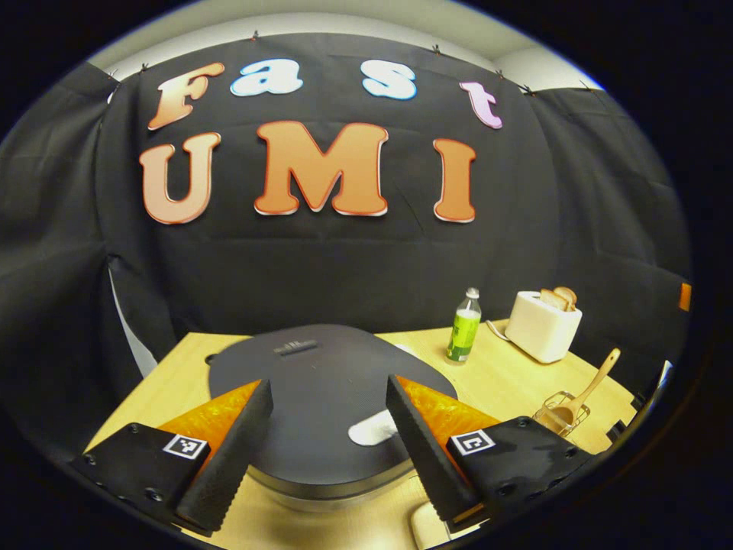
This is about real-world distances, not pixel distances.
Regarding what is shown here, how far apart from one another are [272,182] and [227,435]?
649 mm

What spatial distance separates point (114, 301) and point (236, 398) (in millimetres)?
953

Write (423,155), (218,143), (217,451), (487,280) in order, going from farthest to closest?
(487,280), (423,155), (218,143), (217,451)

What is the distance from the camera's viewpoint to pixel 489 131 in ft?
2.204

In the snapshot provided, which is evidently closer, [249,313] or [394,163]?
[394,163]

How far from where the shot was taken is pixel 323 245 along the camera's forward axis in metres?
0.664

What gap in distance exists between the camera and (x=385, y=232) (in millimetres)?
691

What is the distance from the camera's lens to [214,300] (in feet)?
2.169

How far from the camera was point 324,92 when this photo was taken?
52.8 cm

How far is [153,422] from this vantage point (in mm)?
226

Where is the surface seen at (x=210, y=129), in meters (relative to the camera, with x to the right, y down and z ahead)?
(-0.427, -0.496, 0.483)

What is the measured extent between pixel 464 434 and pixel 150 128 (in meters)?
1.024

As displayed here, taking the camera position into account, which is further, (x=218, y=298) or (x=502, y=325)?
(x=502, y=325)

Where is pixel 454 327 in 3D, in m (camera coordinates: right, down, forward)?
(0.217, 0.140, 0.554)

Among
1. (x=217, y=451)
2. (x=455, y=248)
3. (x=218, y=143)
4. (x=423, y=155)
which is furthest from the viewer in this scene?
(x=455, y=248)

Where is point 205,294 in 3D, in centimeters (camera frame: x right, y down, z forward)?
(-50.5, 7.1, 65.0)

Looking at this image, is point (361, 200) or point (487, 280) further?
point (487, 280)

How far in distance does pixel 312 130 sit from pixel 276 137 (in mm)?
104

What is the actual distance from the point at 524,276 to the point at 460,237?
403 mm

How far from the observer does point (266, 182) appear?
0.572m

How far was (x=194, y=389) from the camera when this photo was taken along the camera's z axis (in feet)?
1.187

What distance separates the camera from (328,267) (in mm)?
687

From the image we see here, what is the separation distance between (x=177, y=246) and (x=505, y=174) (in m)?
1.162
